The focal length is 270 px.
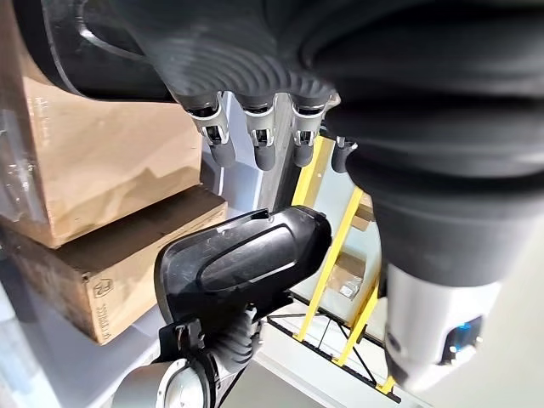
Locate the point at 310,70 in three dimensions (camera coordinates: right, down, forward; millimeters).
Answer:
(8, -35, 63)

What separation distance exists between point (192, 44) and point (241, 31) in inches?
0.65

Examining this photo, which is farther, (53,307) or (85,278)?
(53,307)

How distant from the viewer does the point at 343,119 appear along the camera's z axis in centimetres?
6.2

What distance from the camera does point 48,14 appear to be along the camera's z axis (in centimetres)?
20.9

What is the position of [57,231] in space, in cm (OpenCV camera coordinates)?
(-26.7, 1.4, 32.3)

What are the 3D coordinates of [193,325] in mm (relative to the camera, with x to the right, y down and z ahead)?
(-81, 100, 255)

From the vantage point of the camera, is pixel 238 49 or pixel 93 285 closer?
pixel 238 49

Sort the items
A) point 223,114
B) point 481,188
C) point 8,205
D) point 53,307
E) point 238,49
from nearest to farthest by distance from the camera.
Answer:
point 481,188 → point 238,49 → point 223,114 → point 8,205 → point 53,307

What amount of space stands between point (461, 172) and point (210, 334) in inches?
12.07

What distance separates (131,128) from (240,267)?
0.739 feet

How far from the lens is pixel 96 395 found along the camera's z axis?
365 millimetres

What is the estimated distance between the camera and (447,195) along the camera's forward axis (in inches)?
1.97

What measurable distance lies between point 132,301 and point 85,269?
9.4cm

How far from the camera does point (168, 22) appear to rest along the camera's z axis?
6.5 centimetres

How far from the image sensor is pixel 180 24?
65 mm

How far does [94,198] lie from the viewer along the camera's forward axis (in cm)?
34.5

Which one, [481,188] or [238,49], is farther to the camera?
[238,49]

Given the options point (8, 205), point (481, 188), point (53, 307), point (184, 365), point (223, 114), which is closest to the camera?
point (481, 188)

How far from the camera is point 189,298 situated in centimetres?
28.6

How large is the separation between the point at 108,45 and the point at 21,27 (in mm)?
66

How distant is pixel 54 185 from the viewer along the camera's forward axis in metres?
0.30
